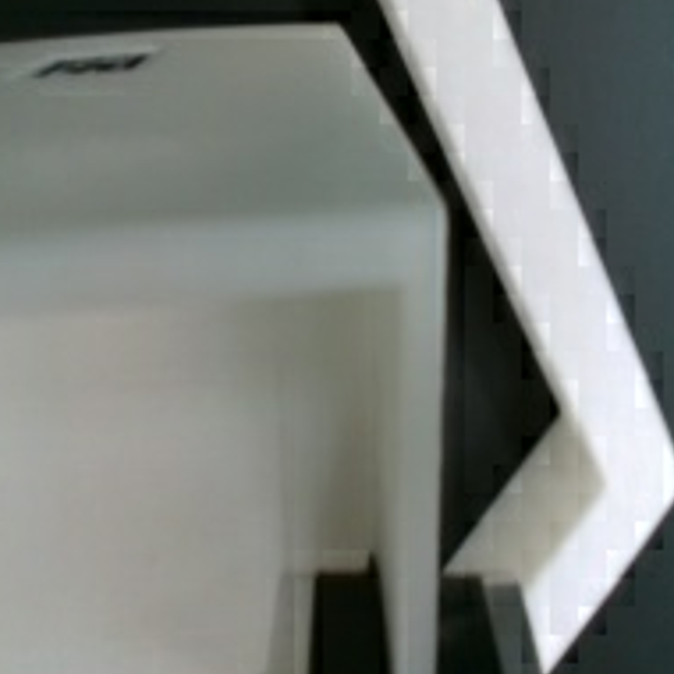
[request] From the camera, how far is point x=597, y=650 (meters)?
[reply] Somewhere near 0.219 meters.
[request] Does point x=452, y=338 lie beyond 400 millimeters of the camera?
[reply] no
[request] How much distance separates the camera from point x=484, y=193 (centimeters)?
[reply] It's roughly 14.9 centimeters from the lens.
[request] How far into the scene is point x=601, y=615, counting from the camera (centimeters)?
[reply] 21.6 centimeters from the camera.
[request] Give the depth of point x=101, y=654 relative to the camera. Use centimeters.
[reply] 14.2 centimeters, roughly.
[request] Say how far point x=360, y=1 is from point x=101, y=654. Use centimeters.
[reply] Estimated: 12.0 centimeters.
